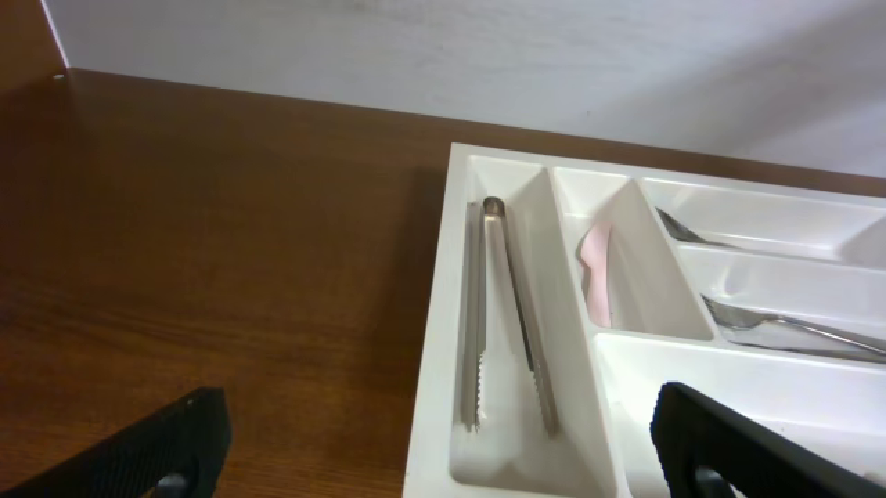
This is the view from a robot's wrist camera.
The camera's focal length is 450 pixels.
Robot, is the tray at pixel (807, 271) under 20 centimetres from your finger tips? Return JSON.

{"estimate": false}

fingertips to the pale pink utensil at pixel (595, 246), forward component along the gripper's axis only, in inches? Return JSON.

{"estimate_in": 11.2}

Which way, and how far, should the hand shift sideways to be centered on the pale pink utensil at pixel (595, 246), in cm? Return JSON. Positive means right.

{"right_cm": 13.3}

